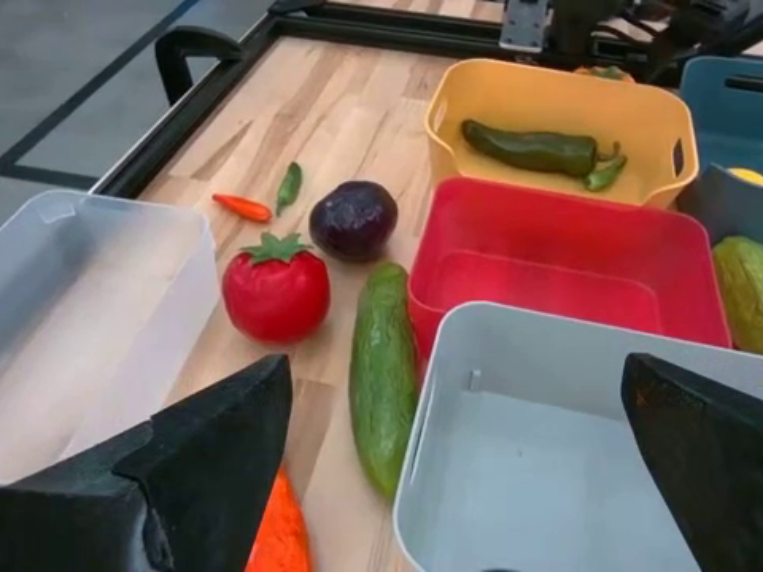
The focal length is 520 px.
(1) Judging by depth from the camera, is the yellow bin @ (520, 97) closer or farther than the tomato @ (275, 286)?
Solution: farther
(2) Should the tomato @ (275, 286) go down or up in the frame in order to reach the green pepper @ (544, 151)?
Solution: up
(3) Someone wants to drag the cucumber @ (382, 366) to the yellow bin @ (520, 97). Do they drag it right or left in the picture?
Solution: right
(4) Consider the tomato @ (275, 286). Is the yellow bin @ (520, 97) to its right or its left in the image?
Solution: right
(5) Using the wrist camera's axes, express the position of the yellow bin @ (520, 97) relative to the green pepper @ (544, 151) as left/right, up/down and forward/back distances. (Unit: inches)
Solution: 0.7 inches left, then 2.2 inches up, then 0.7 inches forward
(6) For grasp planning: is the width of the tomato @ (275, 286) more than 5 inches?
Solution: no
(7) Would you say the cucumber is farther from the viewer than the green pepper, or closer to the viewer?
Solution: closer
